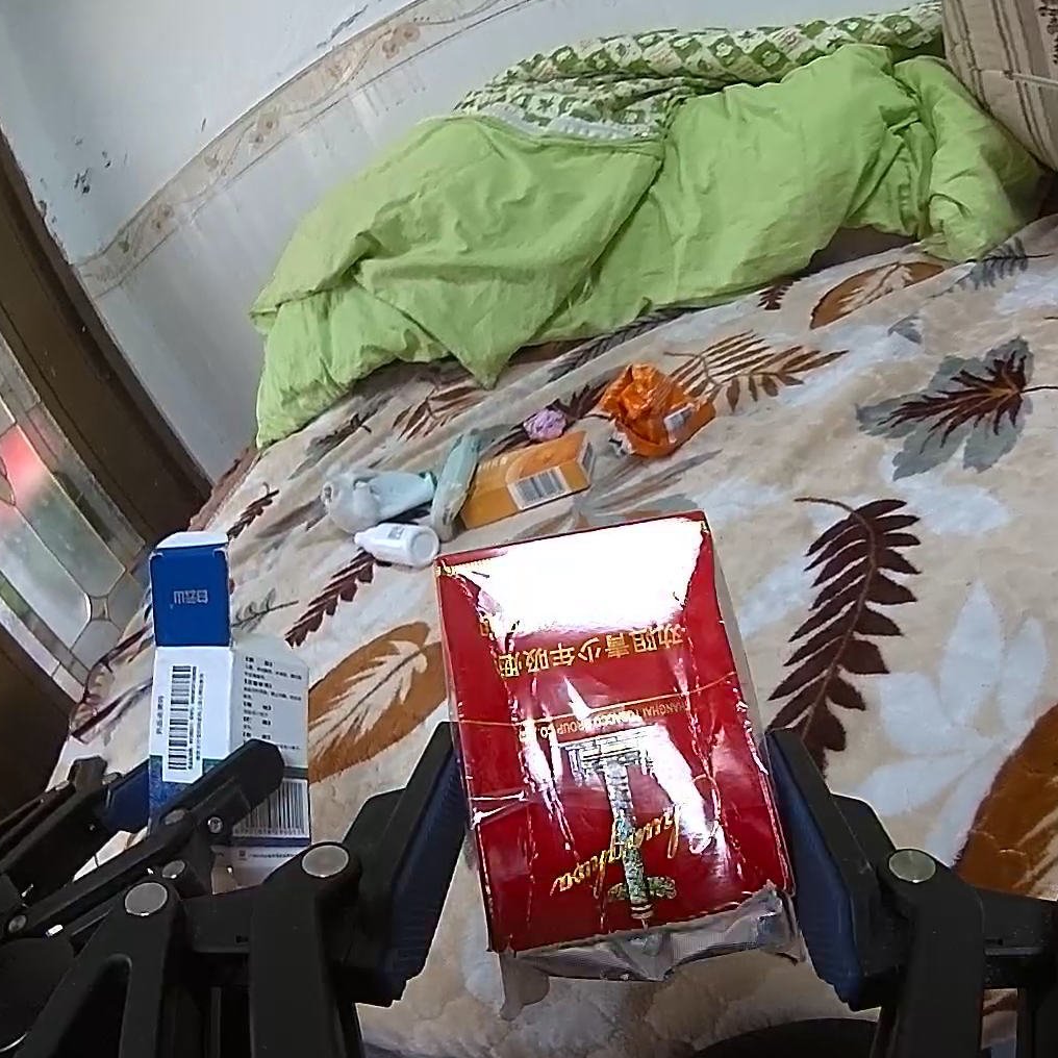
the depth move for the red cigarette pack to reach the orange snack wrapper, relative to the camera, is farther
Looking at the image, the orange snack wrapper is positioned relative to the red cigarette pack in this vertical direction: up.
